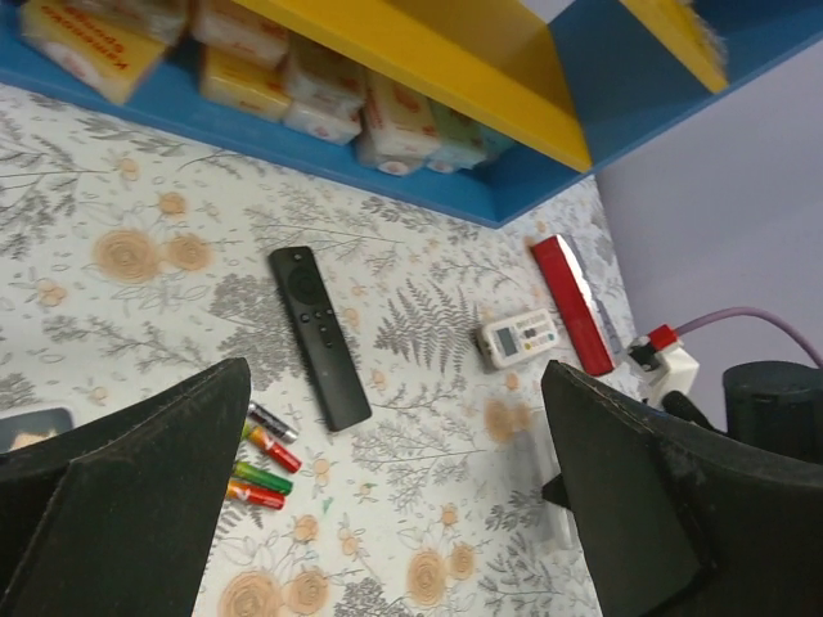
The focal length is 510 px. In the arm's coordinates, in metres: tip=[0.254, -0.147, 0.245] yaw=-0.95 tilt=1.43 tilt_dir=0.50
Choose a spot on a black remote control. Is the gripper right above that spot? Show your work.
Black remote control: pixel (329, 365)
Going straight down, the gripper lands at: (151, 479)
Offset right in the image ≈ 0.106 m
Offset up in the image ≈ 0.098 m
Image right, in the arm's axes = (cos(yaw), sin(yaw)) = (cos(-0.95), sin(-0.95)) = (0.582, -0.813)
Image up, in the arm's axes = (-sin(yaw), cos(yaw)) = (0.813, 0.582)
Move = offset right × image right + offset up × image up = 0.106 × (0.582, -0.813) + 0.098 × (0.813, 0.582) = (0.141, -0.029) m
Target = tip + move = (0.254, -0.147) + (0.141, -0.029) = (0.395, -0.176) m
Distance to move = √(0.141² + (-0.029)²) = 0.144 m
Lined up (within 0.02 m)? 0.144 ≥ 0.02, so no
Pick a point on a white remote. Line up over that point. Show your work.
White remote: pixel (509, 341)
Going straight down, the gripper lands at: (151, 479)
Offset right in the image ≈ 0.312 m
Offset up in the image ≈ 0.179 m
Image right, in the arm's axes = (cos(yaw), sin(yaw)) = (cos(-0.95), sin(-0.95)) = (0.582, -0.813)
Image up, in the arm's axes = (-sin(yaw), cos(yaw)) = (0.813, 0.582)
Move = offset right × image right + offset up × image up = 0.312 × (0.582, -0.813) + 0.179 × (0.813, 0.582) = (0.327, -0.149) m
Target = tip + move = (0.254, -0.147) + (0.327, -0.149) = (0.581, -0.296) m
Distance to move = √(0.327² + (-0.149)²) = 0.359 m
Lined up before moving (within 0.02 m)? 0.359 ≥ 0.02, so no
